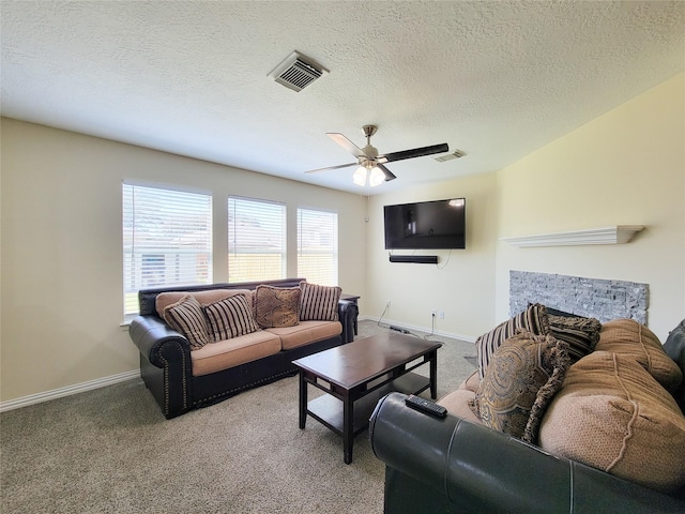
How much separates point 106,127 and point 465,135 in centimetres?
338

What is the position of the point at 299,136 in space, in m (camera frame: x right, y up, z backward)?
(-0.43, 1.18, -2.78)

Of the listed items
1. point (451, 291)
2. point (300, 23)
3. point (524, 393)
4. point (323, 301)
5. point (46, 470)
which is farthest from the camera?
point (451, 291)

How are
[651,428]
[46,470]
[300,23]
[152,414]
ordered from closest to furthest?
1. [651,428]
2. [300,23]
3. [46,470]
4. [152,414]

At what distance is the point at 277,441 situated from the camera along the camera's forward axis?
2002 millimetres

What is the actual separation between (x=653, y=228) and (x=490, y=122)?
1.39 metres

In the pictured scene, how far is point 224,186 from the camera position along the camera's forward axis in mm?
3705

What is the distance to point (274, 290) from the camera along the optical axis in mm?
3441

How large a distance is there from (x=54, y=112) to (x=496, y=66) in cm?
338

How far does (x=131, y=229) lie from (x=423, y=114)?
316 centimetres

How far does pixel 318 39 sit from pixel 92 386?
3.59 m

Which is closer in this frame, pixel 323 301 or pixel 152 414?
pixel 152 414

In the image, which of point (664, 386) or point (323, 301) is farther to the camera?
point (323, 301)

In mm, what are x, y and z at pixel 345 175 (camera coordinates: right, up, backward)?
(39, 1180, -4074)

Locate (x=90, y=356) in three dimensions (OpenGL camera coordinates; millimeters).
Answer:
(-2480, -974, -2781)

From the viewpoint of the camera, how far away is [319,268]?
4.92 metres

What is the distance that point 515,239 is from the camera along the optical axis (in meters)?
3.32

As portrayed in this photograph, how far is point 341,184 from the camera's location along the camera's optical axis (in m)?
4.70

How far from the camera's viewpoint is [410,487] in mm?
1098

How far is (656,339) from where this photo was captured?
1.41 meters

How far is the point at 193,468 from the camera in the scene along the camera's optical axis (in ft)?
5.74

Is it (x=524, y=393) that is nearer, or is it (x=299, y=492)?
(x=524, y=393)

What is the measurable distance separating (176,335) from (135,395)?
94cm
